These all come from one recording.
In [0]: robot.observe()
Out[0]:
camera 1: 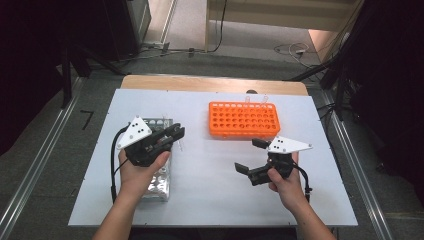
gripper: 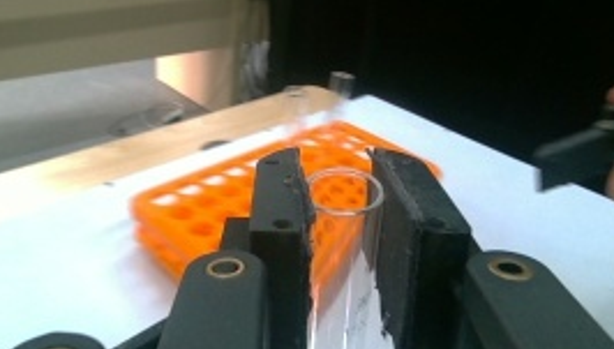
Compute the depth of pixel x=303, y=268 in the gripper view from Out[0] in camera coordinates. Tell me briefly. Pixel x=303, y=268 in the gripper view from Out[0] sits about 8 cm away.
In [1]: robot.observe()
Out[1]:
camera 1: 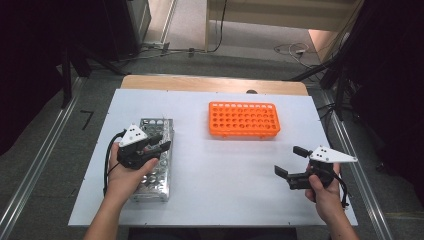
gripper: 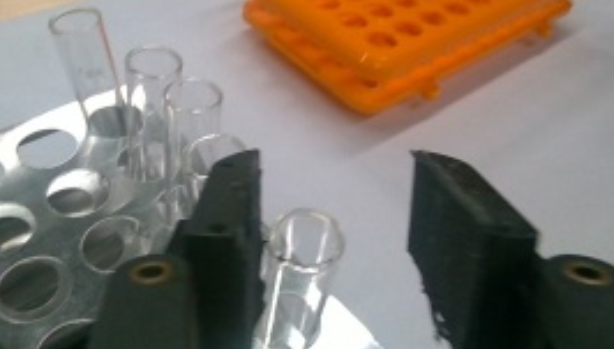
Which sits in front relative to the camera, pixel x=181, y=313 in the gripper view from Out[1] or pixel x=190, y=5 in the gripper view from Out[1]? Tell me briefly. It's pixel x=181, y=313 in the gripper view from Out[1].
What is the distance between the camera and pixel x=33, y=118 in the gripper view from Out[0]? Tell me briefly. Estimated at 190 cm.
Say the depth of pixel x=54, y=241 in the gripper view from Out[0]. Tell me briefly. Somewhere near 37 cm.
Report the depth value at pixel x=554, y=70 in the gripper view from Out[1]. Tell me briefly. About 37 cm from the camera.
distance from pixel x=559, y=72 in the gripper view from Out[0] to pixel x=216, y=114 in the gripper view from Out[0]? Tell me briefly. 81 cm
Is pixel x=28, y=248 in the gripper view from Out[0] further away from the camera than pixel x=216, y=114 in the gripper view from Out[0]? No.
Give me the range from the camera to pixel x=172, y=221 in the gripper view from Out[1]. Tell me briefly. Depth: 14 cm.
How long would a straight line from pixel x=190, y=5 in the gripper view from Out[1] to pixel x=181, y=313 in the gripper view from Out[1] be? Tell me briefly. Just about 34 cm.
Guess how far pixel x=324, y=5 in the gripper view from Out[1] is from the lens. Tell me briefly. I'd estimate 30 cm.
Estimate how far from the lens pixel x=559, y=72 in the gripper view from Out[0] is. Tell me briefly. The camera is 109 cm from pixel x=559, y=72 in the gripper view from Out[0].
